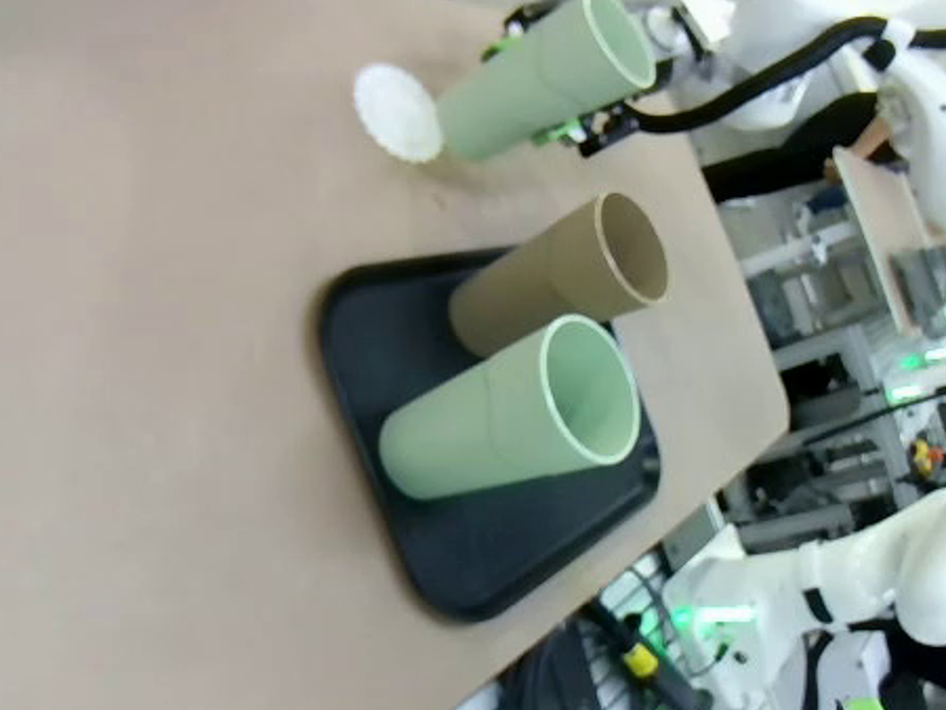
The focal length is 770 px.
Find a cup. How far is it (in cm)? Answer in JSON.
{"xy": [598, 267], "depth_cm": 49.8}
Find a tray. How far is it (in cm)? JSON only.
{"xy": [476, 551], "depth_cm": 54.8}
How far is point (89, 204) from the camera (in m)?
0.36
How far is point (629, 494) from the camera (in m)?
0.71
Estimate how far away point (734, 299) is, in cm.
103.4
